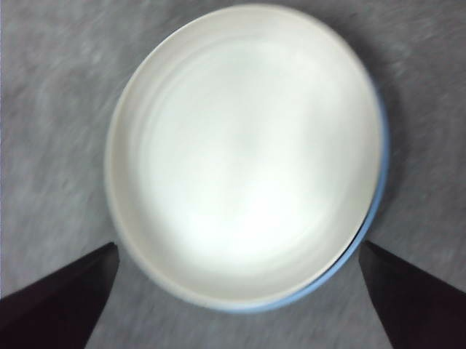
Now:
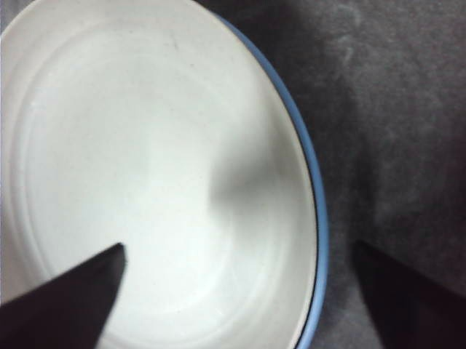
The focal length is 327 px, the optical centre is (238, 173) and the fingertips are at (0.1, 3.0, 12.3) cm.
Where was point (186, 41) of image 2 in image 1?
[302, 52]
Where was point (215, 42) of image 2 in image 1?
[326, 54]
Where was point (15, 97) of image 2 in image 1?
[161, 74]
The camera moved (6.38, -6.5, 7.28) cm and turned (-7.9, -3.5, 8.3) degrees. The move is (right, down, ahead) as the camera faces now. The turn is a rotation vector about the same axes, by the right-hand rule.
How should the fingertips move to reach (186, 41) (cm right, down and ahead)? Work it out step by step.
In image 1: (302, 52)
Lens distortion: small
Without the rotation = (302, 52) rotated by (7.9, 3.5, -8.3) degrees = (305, -15)
Shift in x = 305 - 186 = 119 px
Pixels from centre = 305 - 238 = 67 px
Depth = (focal length * move right - pixels from centre * move ahead) / shift = (327 * 6.38 - 67 * 7.28) / 119 = (2086.26 - 487.76) / 119 = 1598.5 / 119 = 13.4 cm
Right of the camera = (x - centre x) * depth / focal length = (186 - 238) * 13.4 / 327 = -2.1 cm
Down from the camera = (y - centre y) * depth / focal length = (41 - 173) * 13.4 / 327 = -5.4 cm
From the fingertips = (right, down, depth) - fingertips = (-2.1, -5.4, 13.4) - (0.1, 3.0, 12.3) = (-2.2, -8.4, 1.1) cm
Between the fingers? no
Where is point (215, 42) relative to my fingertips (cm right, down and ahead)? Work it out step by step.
In image 1: (326, 54)
Lens distortion: small
Without the rotation = (326, 54) rotated by (7.9, 3.5, -8.3) degrees = (331, -17)
Shift in x = 331 - 215 = 116 px
Pixels from centre = 331 - 238 = 93 px
Depth = (focal length * move right - pixels from centre * move ahead) / shift = (327 * 6.38 - 93 * 7.28) / 116 = (2086.26 - 677.04) / 116 = 1409.22 / 116 = 12.1 cm
Right of the camera = (x - centre x) * depth / focal length = (215 - 238) * 12.1 / 327 = -0.9 cm
Down from the camera = (y - centre y) * depth / focal length = (42 - 173) * 12.1 / 327 = -4.8 cm
From the fingertips = (right, down, depth) - fingertips = (-0.9, -4.8, 12.1) - (0.1, 3.0, 12.3) = (-1.0, -7.8, -0.2) cm
Between the fingers? no
